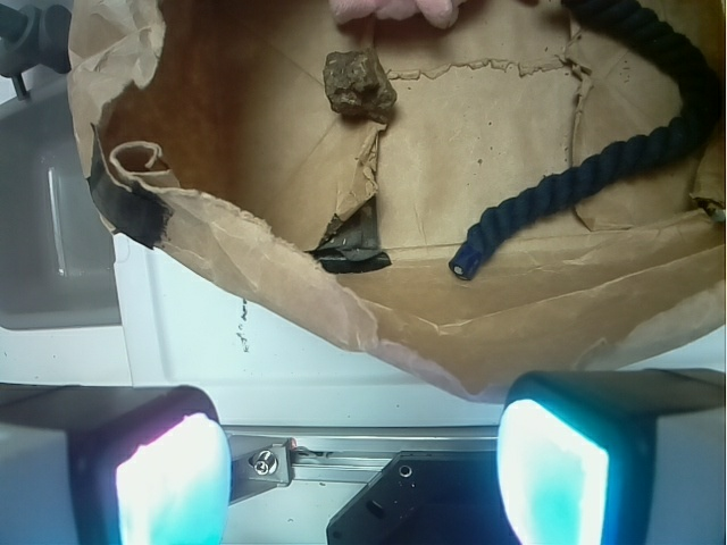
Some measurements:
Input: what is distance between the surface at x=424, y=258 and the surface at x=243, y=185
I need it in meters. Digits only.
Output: 0.109
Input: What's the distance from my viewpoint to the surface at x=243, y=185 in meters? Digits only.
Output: 0.213
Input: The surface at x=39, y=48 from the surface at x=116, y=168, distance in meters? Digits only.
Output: 0.257
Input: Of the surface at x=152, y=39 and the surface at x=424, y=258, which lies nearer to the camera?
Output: surface at x=152, y=39
